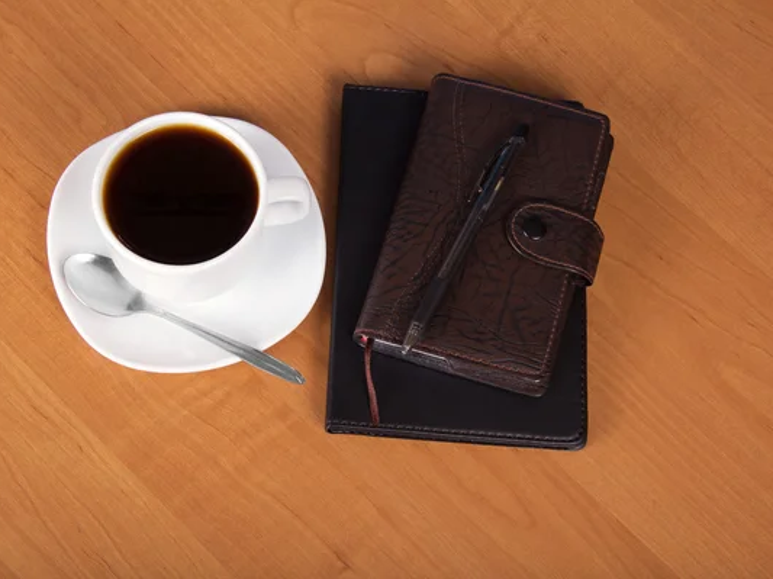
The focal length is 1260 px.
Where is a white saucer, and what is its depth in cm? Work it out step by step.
Position in the image: (222, 312)
Edges: (51, 272), (321, 280)
Apparent span = √((321 - 51)² + (280 - 272)²) = 270 px
True span ≈ 14.6 cm
Distance = focal length × true span / apparent span = 1260 × 14.6 / 270 = 68.1 cm
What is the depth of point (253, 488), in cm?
70.3
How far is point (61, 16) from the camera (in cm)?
74.1
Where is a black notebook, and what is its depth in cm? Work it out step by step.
Position in the image: (399, 379)
Edges: (344, 89), (489, 443)
Apparent span = √((489 - 344)² + (443 - 89)²) = 383 px
True span ≈ 21.4 cm
Distance = focal length × true span / apparent span = 1260 × 21.4 / 383 = 70.4 cm
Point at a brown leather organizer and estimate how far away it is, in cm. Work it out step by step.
Position in the image: (508, 241)
Edges: (456, 375), (528, 96)
Apparent span = √((528 - 456)² + (375 - 96)²) = 288 px
True span ≈ 15.8 cm
Distance = focal length × true span / apparent span = 1260 × 15.8 / 288 = 69.1 cm
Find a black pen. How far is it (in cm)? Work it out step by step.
Position in the image: (466, 235)
Edges: (405, 351), (524, 125)
Apparent span = √((524 - 405)² + (351 - 125)²) = 255 px
True span ≈ 13.9 cm
Distance = focal length × true span / apparent span = 1260 × 13.9 / 255 = 68.7 cm
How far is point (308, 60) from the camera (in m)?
0.752
